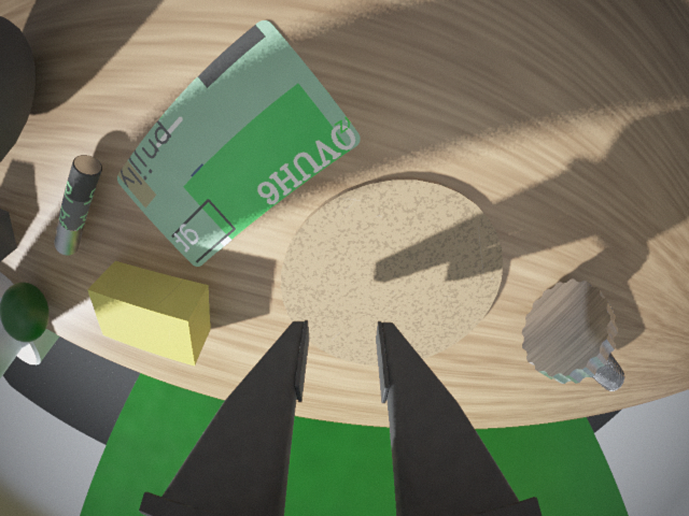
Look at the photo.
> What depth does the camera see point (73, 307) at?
~5.3 inches
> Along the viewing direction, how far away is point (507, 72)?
~3.1 inches
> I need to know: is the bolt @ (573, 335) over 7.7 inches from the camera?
No
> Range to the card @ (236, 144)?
~3.6 inches
